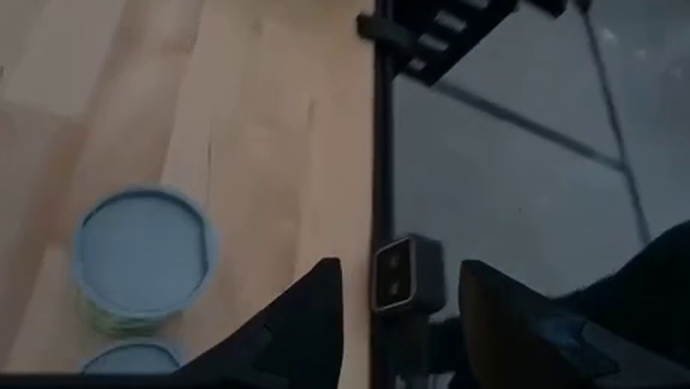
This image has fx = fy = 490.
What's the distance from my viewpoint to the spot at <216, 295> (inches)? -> Looks like 11.6 in.
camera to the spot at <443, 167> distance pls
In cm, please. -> 172.8 cm, roughly.
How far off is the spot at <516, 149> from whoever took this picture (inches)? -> Approximately 78.4 in.
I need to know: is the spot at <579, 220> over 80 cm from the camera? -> yes
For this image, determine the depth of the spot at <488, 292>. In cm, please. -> 8.6 cm or so.
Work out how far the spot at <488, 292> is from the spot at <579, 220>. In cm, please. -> I'd say 214.7 cm.
